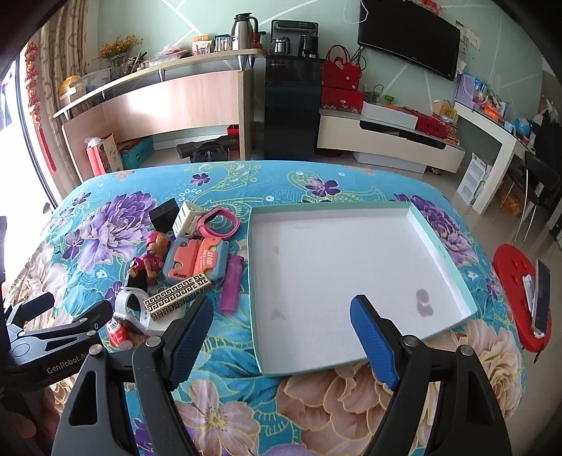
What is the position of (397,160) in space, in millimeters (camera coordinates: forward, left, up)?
(1361, -876, 609)

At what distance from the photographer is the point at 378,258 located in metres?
0.289

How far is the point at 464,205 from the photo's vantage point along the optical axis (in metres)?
1.214

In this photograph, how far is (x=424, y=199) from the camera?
15.61 inches

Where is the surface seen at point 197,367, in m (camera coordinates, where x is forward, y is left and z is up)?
(0.185, 0.086, -0.131)

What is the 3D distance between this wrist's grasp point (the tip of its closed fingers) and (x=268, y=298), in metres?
0.122

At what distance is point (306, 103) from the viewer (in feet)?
3.439

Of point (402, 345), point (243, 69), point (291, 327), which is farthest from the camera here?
point (243, 69)

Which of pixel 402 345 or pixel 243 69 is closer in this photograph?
pixel 402 345

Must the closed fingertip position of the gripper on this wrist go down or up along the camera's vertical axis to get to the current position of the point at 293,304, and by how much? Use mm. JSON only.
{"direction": "down", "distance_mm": 37}

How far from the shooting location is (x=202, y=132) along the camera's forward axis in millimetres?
1469

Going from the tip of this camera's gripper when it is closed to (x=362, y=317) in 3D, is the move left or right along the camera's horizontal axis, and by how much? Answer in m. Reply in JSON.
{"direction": "right", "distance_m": 0.039}

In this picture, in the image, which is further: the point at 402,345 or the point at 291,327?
the point at 291,327

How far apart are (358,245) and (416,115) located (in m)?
1.528

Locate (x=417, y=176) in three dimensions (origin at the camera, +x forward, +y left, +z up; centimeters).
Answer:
(139.6, -108.8, 50.9)

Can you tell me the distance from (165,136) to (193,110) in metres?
0.459

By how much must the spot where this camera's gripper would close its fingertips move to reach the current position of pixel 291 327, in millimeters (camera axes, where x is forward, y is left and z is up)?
(93, -11, -58)

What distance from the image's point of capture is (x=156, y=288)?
249mm

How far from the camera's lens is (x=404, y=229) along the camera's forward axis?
333 millimetres

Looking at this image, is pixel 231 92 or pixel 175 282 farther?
pixel 231 92

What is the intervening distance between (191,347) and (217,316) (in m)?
0.159

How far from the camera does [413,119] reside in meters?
1.125

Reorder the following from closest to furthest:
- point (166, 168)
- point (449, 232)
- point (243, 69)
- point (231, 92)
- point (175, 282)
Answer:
1. point (175, 282)
2. point (449, 232)
3. point (166, 168)
4. point (243, 69)
5. point (231, 92)

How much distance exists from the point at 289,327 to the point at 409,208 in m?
0.305

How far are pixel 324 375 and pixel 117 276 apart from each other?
0.998ft

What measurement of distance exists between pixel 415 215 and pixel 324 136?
42.76 inches

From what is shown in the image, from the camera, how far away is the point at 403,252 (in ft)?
0.974
